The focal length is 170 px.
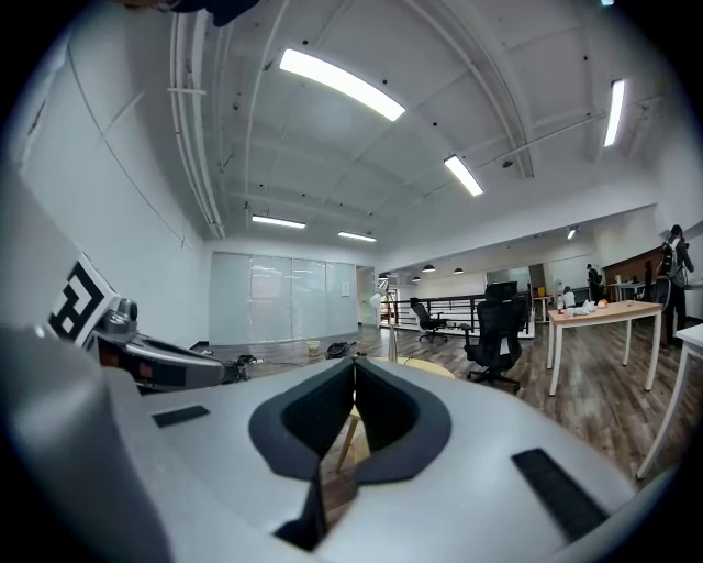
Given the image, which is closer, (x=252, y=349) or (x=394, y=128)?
(x=394, y=128)

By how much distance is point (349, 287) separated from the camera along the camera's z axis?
546.5 cm

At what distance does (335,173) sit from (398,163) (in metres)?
1.315

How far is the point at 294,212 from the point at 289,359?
11.948 ft

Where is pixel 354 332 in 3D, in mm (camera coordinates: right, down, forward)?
(28, 1766, 5184)

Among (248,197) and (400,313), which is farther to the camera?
(400,313)

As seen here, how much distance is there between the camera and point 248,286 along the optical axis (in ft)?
12.740

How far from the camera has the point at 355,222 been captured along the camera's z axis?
5.109 metres

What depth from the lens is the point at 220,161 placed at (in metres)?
1.996

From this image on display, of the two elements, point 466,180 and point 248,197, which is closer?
point 466,180

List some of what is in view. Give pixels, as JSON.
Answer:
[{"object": "lamp", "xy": [392, 329]}]

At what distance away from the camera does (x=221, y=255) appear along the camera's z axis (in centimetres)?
360.3

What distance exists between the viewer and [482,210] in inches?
121.68

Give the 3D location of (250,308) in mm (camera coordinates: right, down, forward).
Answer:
(-2622, 788, 3831)

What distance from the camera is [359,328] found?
19.588 feet

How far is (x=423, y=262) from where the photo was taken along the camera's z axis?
4596 mm

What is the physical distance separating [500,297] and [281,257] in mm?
4707

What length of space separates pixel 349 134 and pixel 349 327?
4.966 metres
